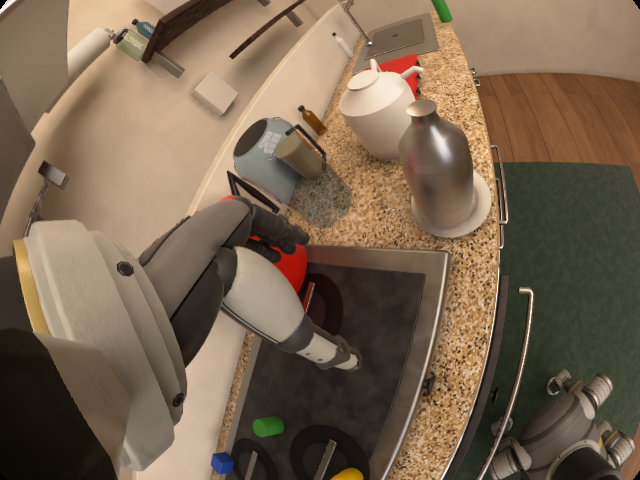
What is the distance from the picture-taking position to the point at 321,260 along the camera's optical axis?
55.2cm

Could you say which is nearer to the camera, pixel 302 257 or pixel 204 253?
pixel 204 253

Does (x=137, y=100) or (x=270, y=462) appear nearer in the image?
(x=270, y=462)

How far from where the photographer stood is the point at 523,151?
1.127 metres

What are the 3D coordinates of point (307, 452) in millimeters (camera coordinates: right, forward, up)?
(-25, 347, -432)

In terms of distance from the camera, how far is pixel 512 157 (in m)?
1.172

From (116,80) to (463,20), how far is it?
242.8cm

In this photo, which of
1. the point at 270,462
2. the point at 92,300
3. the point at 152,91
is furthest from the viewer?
the point at 152,91

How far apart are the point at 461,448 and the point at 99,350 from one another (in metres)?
0.634

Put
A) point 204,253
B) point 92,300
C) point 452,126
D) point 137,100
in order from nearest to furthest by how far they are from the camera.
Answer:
point 92,300, point 204,253, point 452,126, point 137,100

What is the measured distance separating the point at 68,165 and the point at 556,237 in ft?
7.561

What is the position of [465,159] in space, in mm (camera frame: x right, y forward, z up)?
(209, 284, 116)

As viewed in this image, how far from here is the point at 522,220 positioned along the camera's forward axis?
40.09 inches

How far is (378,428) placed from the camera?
0.312 meters

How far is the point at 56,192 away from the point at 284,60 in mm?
1025

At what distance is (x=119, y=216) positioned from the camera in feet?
2.310

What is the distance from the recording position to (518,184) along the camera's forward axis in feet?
3.580

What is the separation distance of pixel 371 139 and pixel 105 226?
0.986 meters

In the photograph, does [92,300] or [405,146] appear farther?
[405,146]

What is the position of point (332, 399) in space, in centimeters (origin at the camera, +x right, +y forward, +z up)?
(2.4, 38.5, -30.6)

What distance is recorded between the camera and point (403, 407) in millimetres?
312

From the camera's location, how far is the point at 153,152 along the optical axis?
794mm

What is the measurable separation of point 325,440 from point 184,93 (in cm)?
137.3
